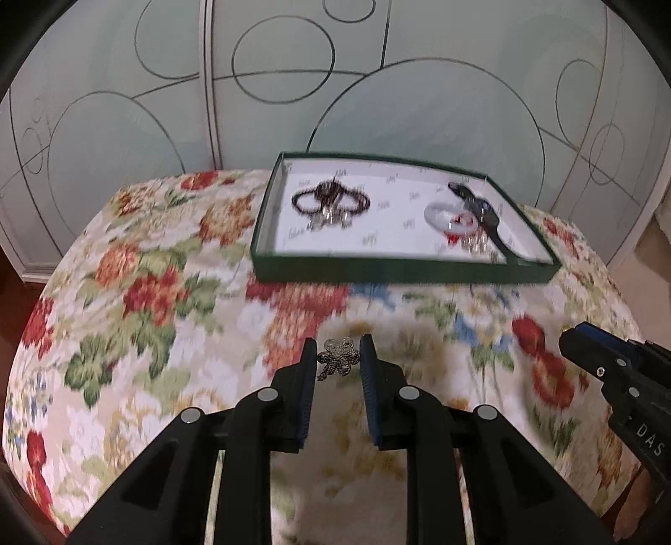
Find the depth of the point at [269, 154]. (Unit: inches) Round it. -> 15 inches.
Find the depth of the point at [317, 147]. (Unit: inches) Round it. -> 14 inches.
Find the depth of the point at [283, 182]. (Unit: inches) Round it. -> 12 inches.
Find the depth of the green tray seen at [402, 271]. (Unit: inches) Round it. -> 8 inches.
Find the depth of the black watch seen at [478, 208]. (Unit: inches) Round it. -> 11 inches.
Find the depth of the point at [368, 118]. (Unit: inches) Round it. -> 13 inches.
